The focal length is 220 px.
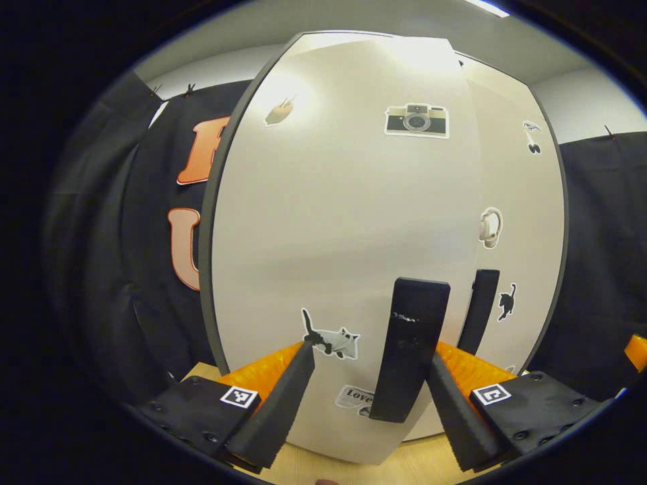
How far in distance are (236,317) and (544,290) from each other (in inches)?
17.32

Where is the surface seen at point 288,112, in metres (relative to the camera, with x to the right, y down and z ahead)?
(-0.045, -0.154, 0.188)

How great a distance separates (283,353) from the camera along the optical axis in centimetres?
12.2

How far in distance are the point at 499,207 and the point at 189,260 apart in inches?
34.32

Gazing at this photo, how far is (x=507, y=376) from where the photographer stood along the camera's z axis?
0.06m

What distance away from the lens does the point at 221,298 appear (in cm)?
21.1

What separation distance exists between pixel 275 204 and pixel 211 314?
0.540 ft

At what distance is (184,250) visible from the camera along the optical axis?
0.68m

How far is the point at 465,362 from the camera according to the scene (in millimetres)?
86

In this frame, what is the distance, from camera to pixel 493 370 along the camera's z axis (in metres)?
0.07

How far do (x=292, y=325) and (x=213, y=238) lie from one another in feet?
0.42

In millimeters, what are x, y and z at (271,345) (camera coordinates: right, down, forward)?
(-58, 119, 195)

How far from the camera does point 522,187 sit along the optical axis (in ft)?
0.64

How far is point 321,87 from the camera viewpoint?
179 mm

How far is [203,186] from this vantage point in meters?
0.67

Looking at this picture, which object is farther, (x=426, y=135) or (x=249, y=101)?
(x=249, y=101)

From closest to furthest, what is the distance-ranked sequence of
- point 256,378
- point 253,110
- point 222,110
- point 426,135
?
point 256,378 → point 426,135 → point 253,110 → point 222,110

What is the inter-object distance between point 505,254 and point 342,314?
0.22 m

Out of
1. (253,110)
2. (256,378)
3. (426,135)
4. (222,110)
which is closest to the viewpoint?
(256,378)

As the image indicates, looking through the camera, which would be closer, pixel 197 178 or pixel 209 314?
pixel 209 314

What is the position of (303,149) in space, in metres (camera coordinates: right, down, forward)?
(-0.021, -0.095, 0.180)

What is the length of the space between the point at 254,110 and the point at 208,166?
590 millimetres

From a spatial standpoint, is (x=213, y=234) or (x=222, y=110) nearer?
(x=213, y=234)
